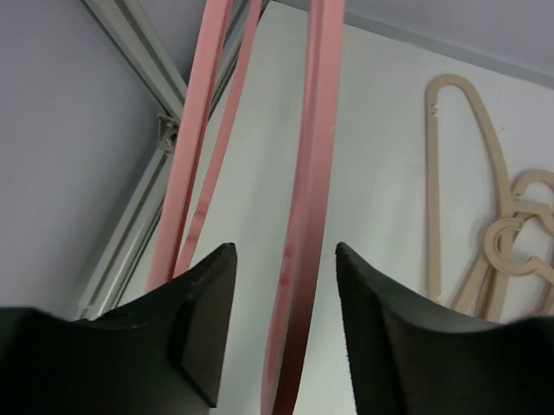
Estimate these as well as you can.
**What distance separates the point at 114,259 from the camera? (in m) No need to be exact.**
0.48 metres

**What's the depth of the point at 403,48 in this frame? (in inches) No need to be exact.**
22 inches

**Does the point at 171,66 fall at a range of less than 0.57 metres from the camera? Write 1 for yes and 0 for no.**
1

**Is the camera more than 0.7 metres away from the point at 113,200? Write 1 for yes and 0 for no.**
0

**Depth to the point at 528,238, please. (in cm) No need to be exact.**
47 centimetres

